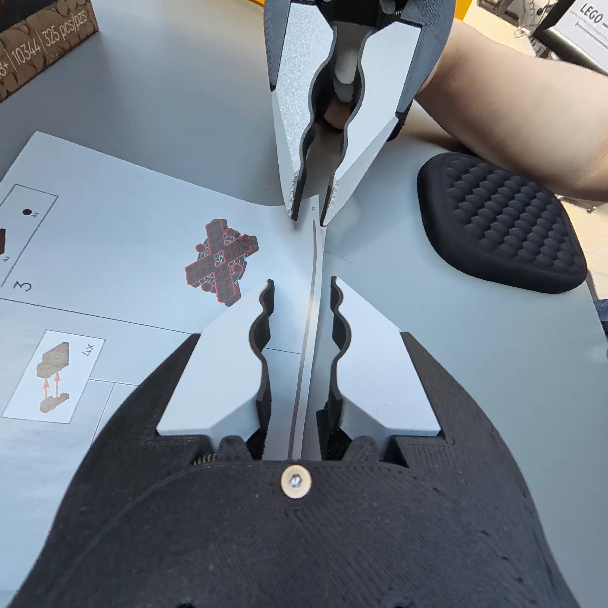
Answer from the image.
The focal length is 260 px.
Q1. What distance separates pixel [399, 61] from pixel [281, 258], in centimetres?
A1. 11.8 centimetres

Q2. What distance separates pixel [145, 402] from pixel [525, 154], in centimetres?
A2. 35.9 centimetres

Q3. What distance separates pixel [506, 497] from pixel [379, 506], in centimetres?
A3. 2.7 centimetres

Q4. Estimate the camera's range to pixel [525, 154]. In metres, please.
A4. Its depth is about 0.249 metres.

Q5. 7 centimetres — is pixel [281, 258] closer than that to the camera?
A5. no

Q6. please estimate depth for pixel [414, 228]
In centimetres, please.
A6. Approximately 21.7 centimetres.

